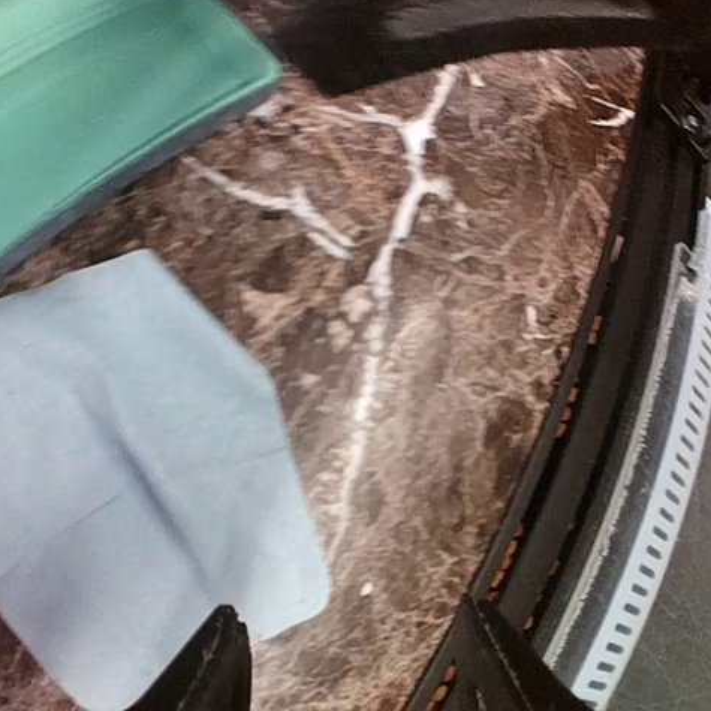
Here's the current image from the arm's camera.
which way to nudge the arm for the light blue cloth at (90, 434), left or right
Left
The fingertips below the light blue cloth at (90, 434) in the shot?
Yes
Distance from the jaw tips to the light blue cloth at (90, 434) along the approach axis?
6.1 cm
